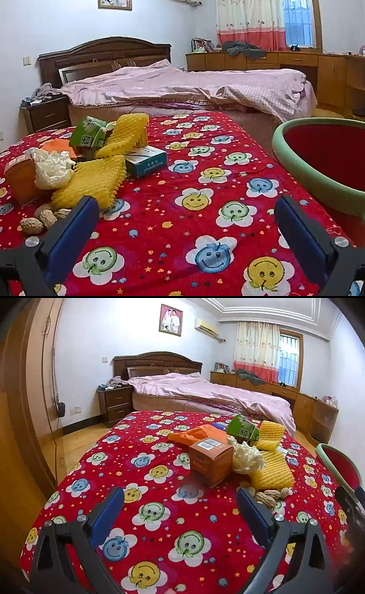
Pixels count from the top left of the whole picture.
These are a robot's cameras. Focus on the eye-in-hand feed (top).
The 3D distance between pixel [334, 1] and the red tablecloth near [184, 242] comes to 372 centimetres.
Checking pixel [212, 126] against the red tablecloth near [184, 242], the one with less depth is the red tablecloth near [184, 242].
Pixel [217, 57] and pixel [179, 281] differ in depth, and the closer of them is pixel [179, 281].
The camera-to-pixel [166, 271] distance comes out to 13 centimetres.
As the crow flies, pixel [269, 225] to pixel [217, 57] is 359 centimetres.
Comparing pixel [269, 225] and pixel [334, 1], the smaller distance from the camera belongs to pixel [269, 225].
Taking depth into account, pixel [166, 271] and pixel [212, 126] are 33 centimetres apart.
